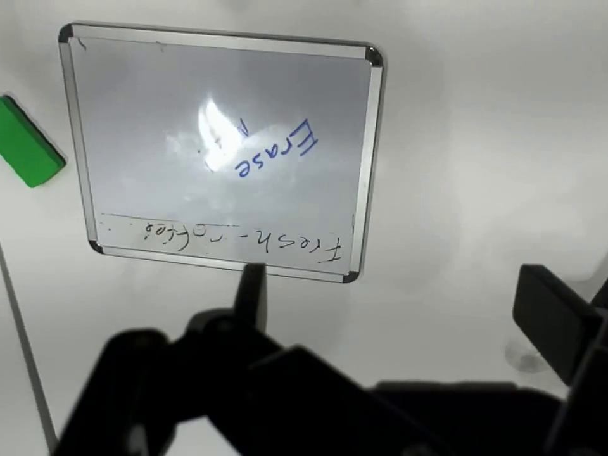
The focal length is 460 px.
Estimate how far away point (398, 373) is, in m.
0.655
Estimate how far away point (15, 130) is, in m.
0.558
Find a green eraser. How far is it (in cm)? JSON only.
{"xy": [1, 121], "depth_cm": 55.5}
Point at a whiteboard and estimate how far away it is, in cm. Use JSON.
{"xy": [223, 121], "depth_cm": 53.6}
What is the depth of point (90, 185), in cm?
59.3
